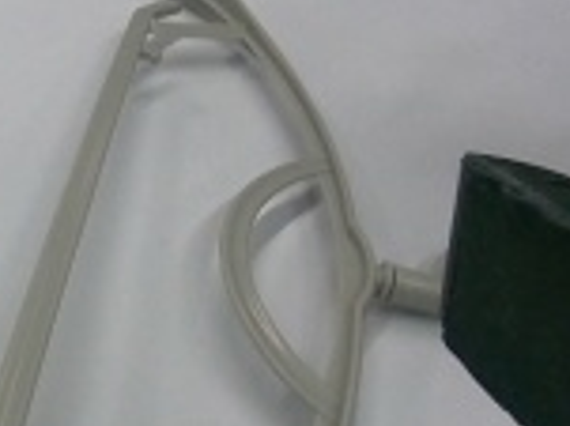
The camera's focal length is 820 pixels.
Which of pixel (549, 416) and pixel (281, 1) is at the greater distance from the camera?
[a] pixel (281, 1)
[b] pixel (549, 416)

[a] pixel (281, 1)

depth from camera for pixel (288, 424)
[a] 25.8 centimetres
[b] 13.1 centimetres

[a] 25.8 centimetres

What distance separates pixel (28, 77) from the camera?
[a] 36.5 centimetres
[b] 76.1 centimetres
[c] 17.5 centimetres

[a] 36.5 centimetres

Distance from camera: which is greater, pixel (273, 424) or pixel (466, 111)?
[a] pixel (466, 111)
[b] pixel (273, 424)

[a] pixel (466, 111)

